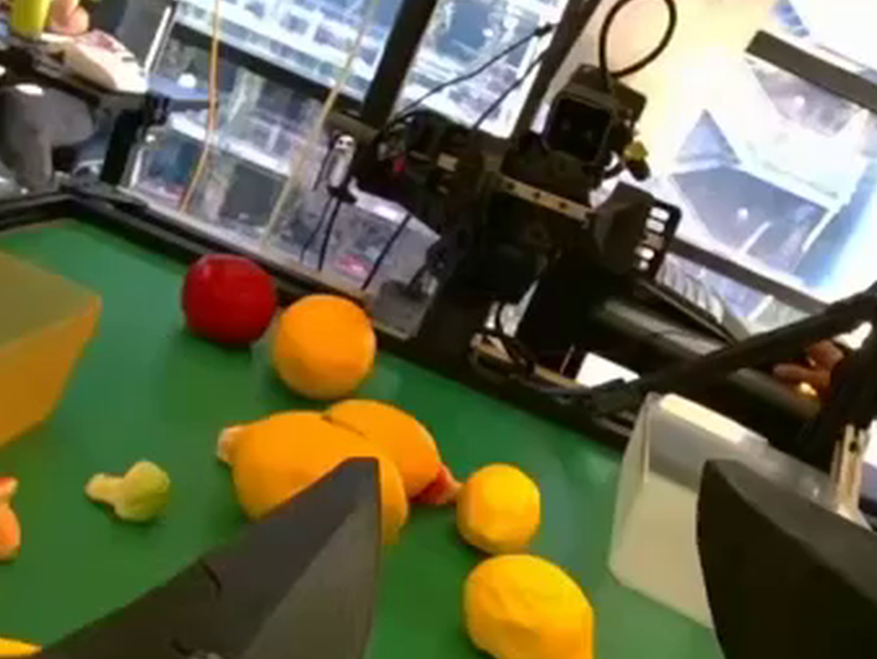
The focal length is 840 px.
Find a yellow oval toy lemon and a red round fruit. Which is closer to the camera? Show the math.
Yellow oval toy lemon: at (528, 616), depth ~ 38.3 cm
Red round fruit: at (229, 297), depth ~ 60.9 cm
Comparison: 38.3 < 60.9
Closer: yellow oval toy lemon
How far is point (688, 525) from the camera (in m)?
0.513
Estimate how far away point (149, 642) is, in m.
0.061
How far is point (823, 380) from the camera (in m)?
0.791
